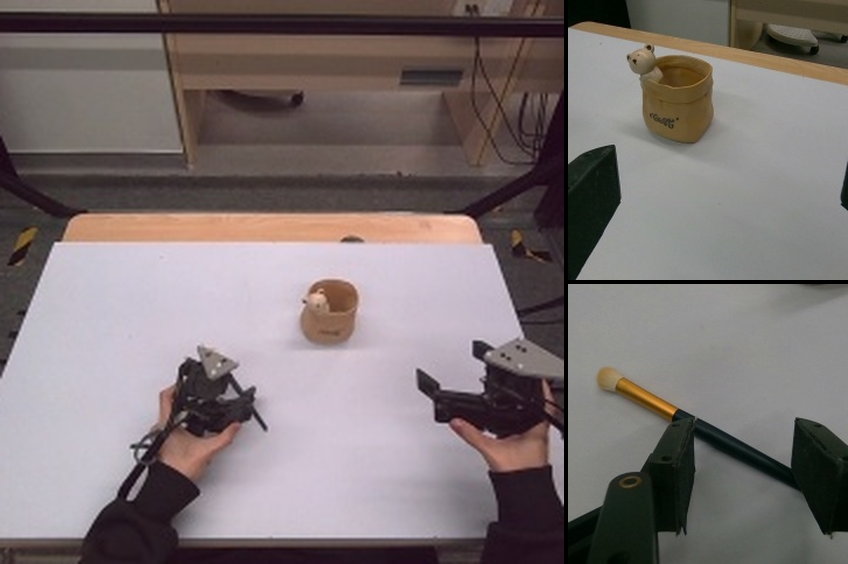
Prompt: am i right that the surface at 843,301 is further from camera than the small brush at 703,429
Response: yes

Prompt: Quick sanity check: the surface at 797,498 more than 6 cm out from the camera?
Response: yes

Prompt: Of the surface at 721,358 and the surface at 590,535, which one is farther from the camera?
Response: the surface at 721,358

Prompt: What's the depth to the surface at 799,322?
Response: ~15.9 cm

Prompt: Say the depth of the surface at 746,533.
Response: ~10.3 cm

